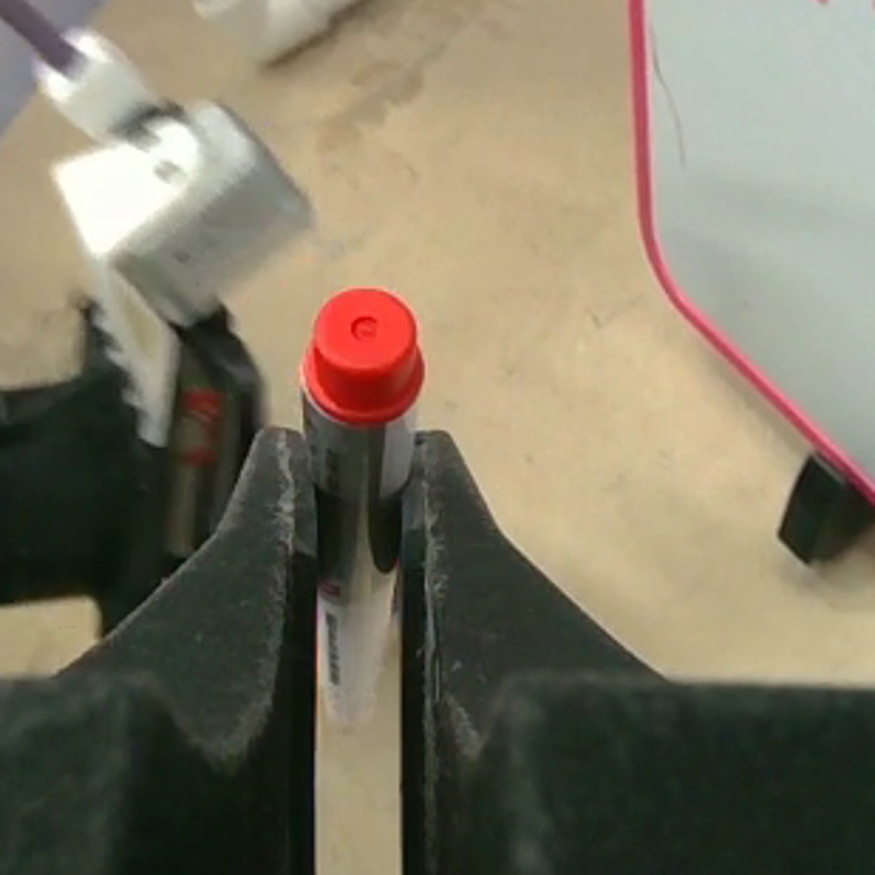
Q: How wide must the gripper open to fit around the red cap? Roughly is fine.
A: 1 centimetre
